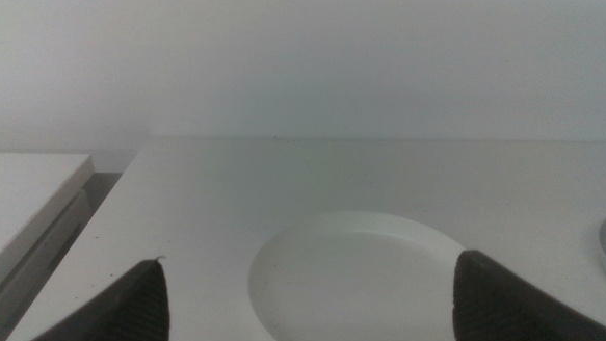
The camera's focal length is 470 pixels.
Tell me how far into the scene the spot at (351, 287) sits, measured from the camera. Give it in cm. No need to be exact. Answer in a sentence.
Seen from the camera, the spot at (351, 287) lies at a depth of 37 cm.
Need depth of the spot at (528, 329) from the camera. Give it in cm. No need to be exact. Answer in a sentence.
The z-distance from the camera to the spot at (528, 329) is 8 cm.
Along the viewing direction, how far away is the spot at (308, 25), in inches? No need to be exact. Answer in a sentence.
Seen from the camera, the spot at (308, 25) lies at a depth of 23 in.
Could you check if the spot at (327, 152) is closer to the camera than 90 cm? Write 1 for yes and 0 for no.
1
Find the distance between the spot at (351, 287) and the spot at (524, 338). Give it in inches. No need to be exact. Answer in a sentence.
The spot at (524, 338) lies at a distance from the spot at (351, 287) of about 12 in.
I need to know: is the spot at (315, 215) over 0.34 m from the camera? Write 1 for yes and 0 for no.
1
